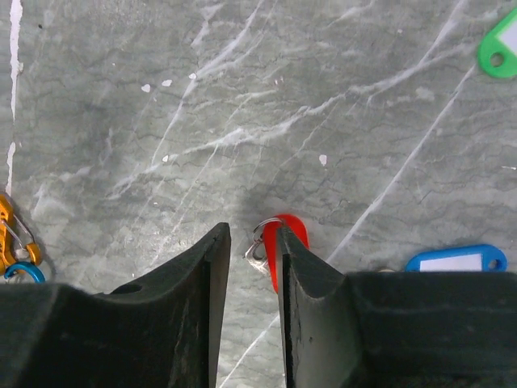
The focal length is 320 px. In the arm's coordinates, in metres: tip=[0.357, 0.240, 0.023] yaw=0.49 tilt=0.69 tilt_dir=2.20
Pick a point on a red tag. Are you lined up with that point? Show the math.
Red tag: at (289, 220)
Spot straight below the gripper: (261, 219)
Error right in the image ≈ 0.015 m
Error up in the image ≈ 0.000 m
Image right, in the arm's axes = (cos(yaw), sin(yaw)) = (cos(0.49), sin(0.49)) = (0.882, 0.471)
Image up, in the arm's axes = (-sin(yaw), cos(yaw)) = (-0.471, 0.882)
Move = error right × image right + error up × image up = 0.015 × (0.882, 0.471) + 0.000 × (-0.471, 0.882) = (0.013, 0.007) m
Target = tip + move = (0.357, 0.240) + (0.013, 0.007) = (0.370, 0.247) m
Distance to move = √(0.013² + 0.007²) = 0.015 m
Lined up (within 0.02 m)? 0.015 < 0.02, so yes
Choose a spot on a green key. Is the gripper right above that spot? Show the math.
Green key: at (498, 48)
Spot straight below the gripper: (261, 219)
Error right in the image ≈ 0.103 m
Error up in the image ≈ 0.080 m
Image right, in the arm's axes = (cos(yaw), sin(yaw)) = (cos(0.49), sin(0.49)) = (0.882, 0.471)
Image up, in the arm's axes = (-sin(yaw), cos(yaw)) = (-0.471, 0.882)
Move = error right × image right + error up × image up = 0.103 × (0.882, 0.471) + 0.080 × (-0.471, 0.882) = (0.053, 0.119) m
Target = tip + move = (0.357, 0.240) + (0.053, 0.119) = (0.410, 0.359) m
Distance to move = √(0.053² + 0.119²) = 0.130 m
Lined up (within 0.02 m)? 0.130 ≥ 0.02, so no
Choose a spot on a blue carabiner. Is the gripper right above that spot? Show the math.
Blue carabiner: at (22, 266)
Spot straight below the gripper: (261, 219)
Error right in the image ≈ -0.131 m
Error up in the image ≈ -0.029 m
Image right, in the arm's axes = (cos(yaw), sin(yaw)) = (cos(0.49), sin(0.49)) = (0.882, 0.471)
Image up, in the arm's axes = (-sin(yaw), cos(yaw)) = (-0.471, 0.882)
Move = error right × image right + error up × image up = -0.131 × (0.882, 0.471) + (-0.029) × (-0.471, 0.882) = (-0.102, -0.087) m
Target = tip + move = (0.357, 0.240) + (-0.102, -0.087) = (0.255, 0.153) m
Distance to move = √((-0.102)² + (-0.087)²) = 0.134 m
Lined up (within 0.02 m)? 0.134 ≥ 0.02, so no
